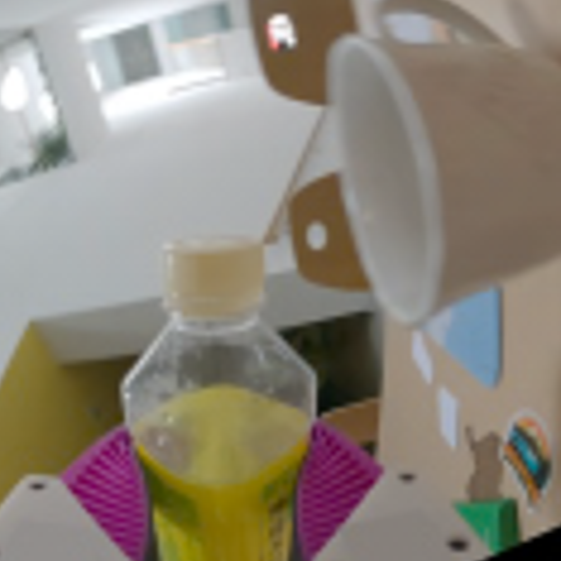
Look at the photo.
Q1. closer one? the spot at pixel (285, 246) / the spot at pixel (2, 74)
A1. The spot at pixel (285, 246).

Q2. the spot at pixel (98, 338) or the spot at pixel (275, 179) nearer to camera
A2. The spot at pixel (98, 338).

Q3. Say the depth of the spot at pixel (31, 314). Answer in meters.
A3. 3.50 metres.

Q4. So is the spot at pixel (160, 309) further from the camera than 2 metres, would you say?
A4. Yes.

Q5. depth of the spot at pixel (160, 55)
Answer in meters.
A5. 7.77 metres.

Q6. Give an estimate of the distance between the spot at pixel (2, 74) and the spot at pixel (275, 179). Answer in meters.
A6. 7.33 metres.

